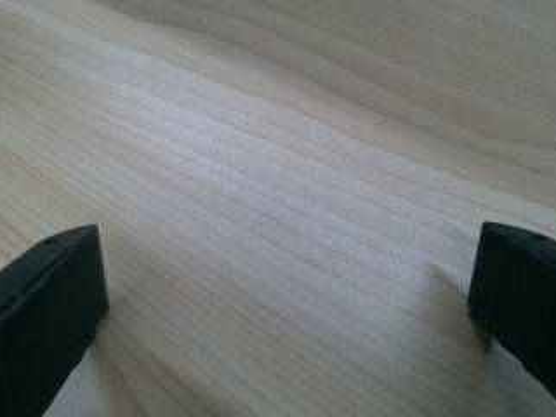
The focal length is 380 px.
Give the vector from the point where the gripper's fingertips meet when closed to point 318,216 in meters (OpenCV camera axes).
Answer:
(0.010, -0.004, -0.004)

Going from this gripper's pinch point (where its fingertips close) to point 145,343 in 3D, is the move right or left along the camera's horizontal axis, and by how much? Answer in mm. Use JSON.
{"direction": "left", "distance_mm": 34}

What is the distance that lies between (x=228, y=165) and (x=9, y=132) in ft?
0.238

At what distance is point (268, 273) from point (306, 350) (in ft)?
0.070

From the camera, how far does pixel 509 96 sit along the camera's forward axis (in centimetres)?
13.4

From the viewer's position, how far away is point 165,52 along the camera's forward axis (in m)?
0.135

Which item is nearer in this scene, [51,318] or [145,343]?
[51,318]

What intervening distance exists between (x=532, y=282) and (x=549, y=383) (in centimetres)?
1.7

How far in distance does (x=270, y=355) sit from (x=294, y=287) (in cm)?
1.8

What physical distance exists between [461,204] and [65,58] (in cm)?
14.3

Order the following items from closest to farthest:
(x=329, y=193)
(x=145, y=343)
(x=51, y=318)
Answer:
(x=51, y=318), (x=145, y=343), (x=329, y=193)

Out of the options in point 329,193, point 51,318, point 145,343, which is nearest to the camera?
point 51,318

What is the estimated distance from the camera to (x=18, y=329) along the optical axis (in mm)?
52

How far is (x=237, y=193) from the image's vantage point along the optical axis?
11.1cm

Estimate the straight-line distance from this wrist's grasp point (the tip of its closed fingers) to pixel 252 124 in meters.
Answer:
0.037

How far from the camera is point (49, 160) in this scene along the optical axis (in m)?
0.113

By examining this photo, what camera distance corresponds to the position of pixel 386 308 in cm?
9.8

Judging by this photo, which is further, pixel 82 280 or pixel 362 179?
pixel 362 179

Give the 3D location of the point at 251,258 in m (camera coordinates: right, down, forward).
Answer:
(-0.007, 0.013, 0.102)

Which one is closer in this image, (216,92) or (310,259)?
(310,259)

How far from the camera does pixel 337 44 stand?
14.2 centimetres

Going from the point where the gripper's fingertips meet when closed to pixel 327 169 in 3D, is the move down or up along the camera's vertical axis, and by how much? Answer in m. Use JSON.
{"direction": "up", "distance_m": 0.018}

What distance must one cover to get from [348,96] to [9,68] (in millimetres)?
121

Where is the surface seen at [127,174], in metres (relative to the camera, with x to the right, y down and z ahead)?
(-0.046, -0.010, 0.112)

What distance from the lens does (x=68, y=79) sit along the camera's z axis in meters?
0.128

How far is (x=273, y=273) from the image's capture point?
10.1 centimetres

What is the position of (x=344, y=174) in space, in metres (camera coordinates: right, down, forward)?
(0.020, -0.010, 0.116)
